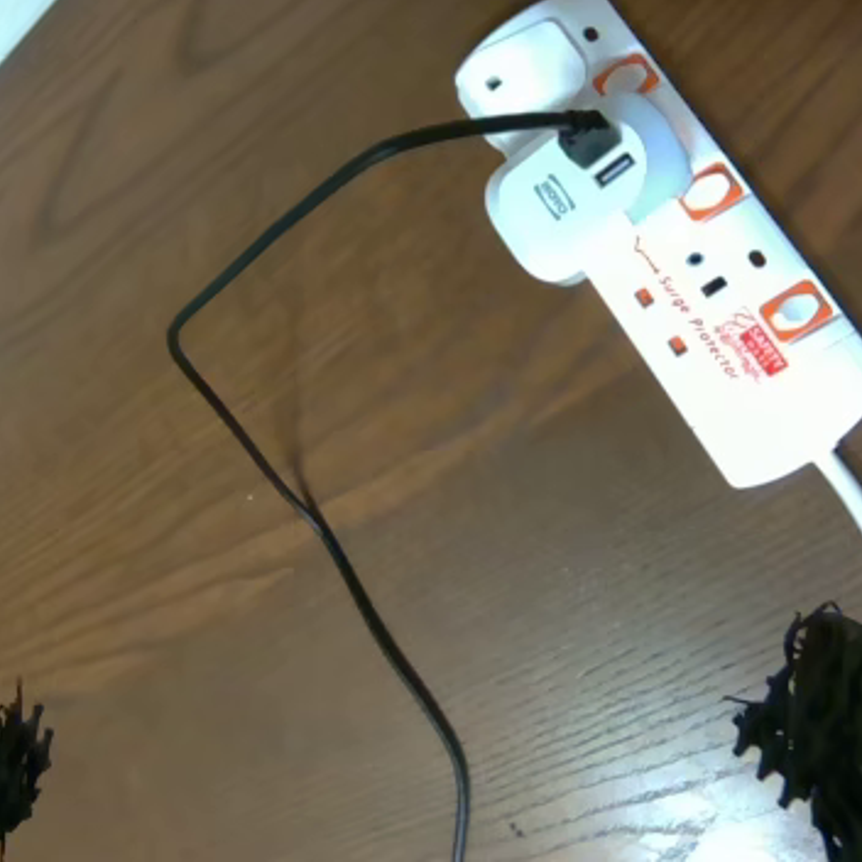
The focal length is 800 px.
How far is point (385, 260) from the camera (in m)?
0.37
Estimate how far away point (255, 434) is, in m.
0.41
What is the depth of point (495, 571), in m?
0.36
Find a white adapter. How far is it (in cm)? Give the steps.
Position in the image: (630, 211)
Edge pixels: (669, 390), (817, 278)
Span in pixels = sqrt((817 - 669)**2 + (390 - 278)**2) = 186 px
True span ~ 6.4 cm
Depth = focal length * true span / span in pixels = 800 * 6.4 / 186 = 27.5 cm
